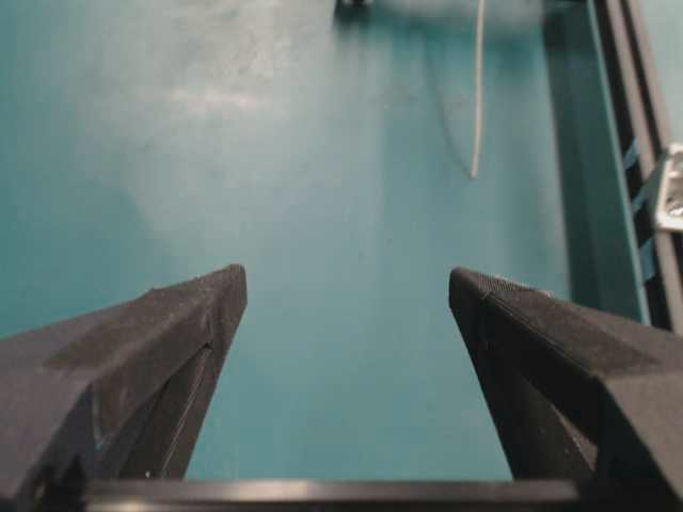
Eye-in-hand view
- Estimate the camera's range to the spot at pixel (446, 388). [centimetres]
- 29.3 cm
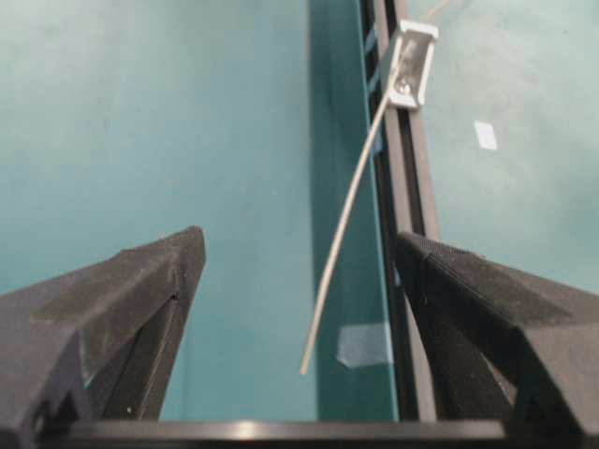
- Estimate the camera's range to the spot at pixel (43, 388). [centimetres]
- 8.8 cm
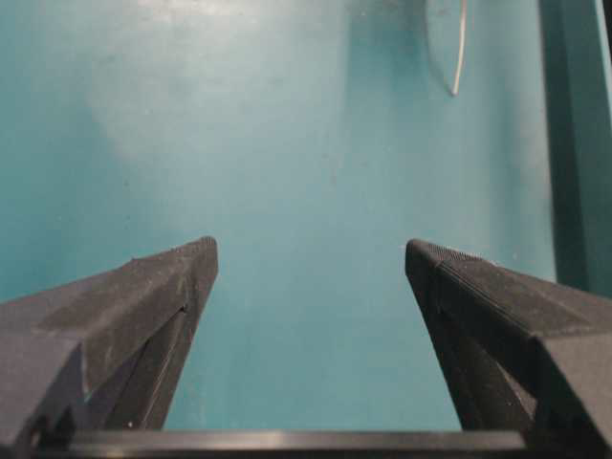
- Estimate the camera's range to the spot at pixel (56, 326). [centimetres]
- 9.3 cm
